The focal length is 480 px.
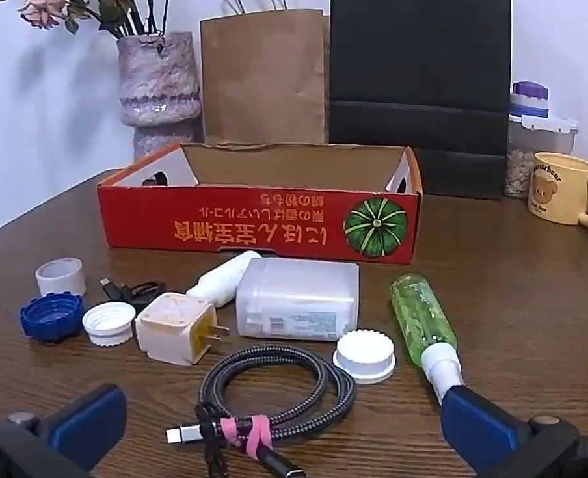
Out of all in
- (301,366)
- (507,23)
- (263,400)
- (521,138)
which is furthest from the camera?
(521,138)

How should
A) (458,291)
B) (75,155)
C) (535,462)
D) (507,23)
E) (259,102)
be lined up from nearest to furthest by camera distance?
1. (535,462)
2. (458,291)
3. (507,23)
4. (259,102)
5. (75,155)

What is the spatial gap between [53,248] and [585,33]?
836 mm

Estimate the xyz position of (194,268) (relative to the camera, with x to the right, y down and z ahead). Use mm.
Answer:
(-94, 28, 450)

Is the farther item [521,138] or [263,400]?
[521,138]

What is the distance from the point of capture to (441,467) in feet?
0.731

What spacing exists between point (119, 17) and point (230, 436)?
0.674m

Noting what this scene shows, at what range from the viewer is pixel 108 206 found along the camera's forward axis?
0.483m

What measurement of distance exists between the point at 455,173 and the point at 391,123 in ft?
0.372

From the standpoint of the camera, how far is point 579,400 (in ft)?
0.860

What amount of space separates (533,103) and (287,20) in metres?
0.378

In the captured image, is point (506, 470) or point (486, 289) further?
point (486, 289)

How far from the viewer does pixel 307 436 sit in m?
0.250

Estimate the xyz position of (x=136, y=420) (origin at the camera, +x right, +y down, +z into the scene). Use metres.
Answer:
(-0.093, 0.106, 0.260)

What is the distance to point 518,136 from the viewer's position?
2.048ft

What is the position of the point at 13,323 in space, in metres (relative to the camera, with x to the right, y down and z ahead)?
(-0.239, 0.069, 0.359)

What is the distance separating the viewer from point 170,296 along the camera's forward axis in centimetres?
33.4

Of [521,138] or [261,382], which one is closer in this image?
[261,382]

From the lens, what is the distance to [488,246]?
495 millimetres

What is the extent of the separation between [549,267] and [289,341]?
11.42 inches

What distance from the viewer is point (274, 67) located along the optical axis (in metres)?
0.703

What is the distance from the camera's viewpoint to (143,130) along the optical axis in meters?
0.735

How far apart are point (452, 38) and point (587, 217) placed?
294 millimetres
